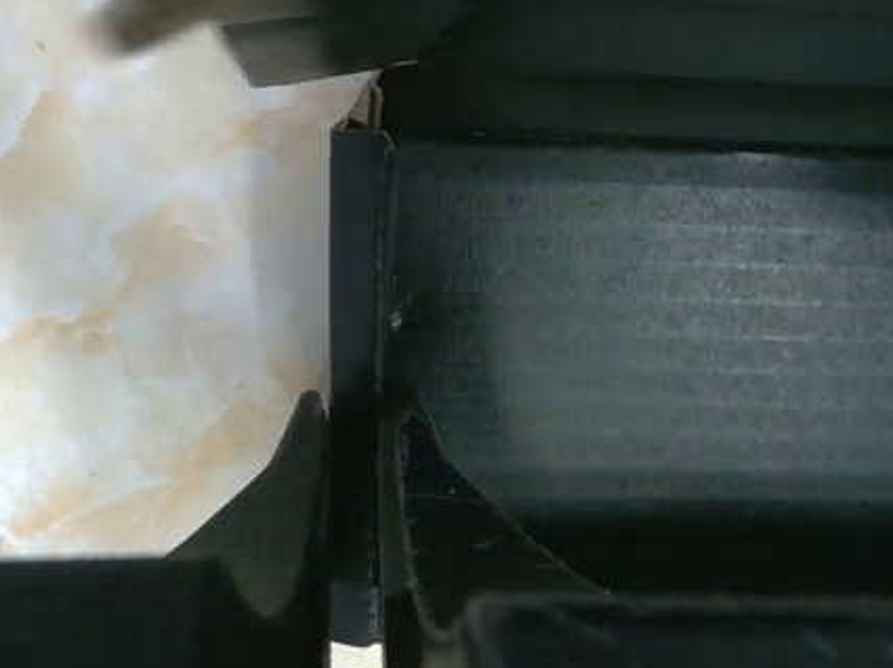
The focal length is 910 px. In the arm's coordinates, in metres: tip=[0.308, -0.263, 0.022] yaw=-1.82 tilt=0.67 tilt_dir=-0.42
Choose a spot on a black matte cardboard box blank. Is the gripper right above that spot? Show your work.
Black matte cardboard box blank: at (786, 150)
Where the gripper would land: (365, 409)
Gap right in the picture ≈ 0.070 m
Gap up in the picture ≈ 0.042 m
Picture right, in the arm's axes = (cos(yaw), sin(yaw)) = (cos(-1.82), sin(-1.82)) = (-0.247, -0.969)
Picture up, in the arm's axes = (-sin(yaw), cos(yaw)) = (0.969, -0.247)
Move = gap right × picture right + gap up × picture up = 0.070 × (-0.247, -0.969) + 0.042 × (0.969, -0.247) = (0.023, -0.078) m
Goal = tip + move = (0.308, -0.263) + (0.023, -0.078) = (0.331, -0.341) m
Length of the move = √(0.023² + (-0.078)²) = 0.081 m
Lined up (within 0.02 m)? 0.081 ≥ 0.02, so no
